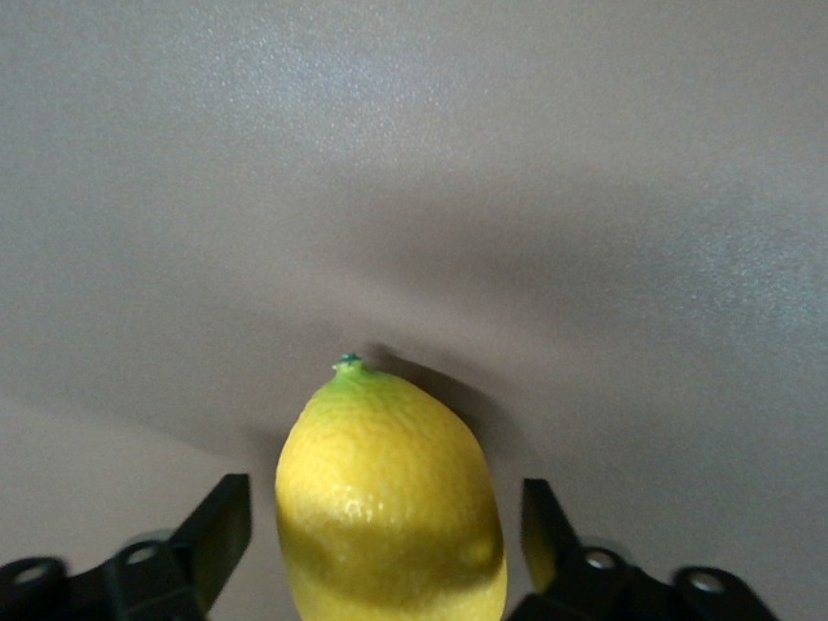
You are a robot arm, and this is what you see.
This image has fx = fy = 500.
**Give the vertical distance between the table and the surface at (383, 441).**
Its height is 0.045 m.

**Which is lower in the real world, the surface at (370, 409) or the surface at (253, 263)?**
The surface at (253, 263) is lower.

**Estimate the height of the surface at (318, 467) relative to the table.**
It's 0.048 m up.

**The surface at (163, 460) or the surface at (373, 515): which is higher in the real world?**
The surface at (373, 515) is higher.

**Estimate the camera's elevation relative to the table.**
The camera is at 0.151 m.

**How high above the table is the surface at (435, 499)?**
Its height is 0.052 m.

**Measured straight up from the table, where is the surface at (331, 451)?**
It's 0.046 m up.

